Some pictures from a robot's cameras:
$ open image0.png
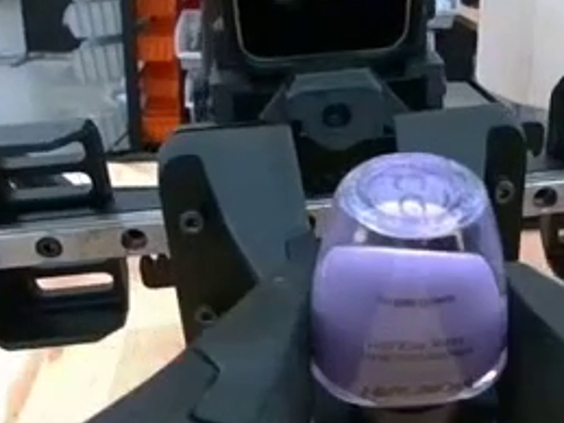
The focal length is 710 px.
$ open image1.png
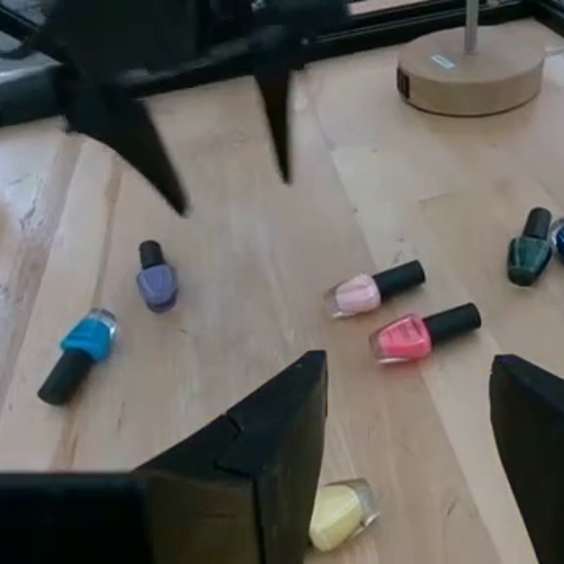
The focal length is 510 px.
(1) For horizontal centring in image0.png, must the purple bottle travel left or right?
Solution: Left.
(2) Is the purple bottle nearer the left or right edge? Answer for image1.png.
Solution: Left.
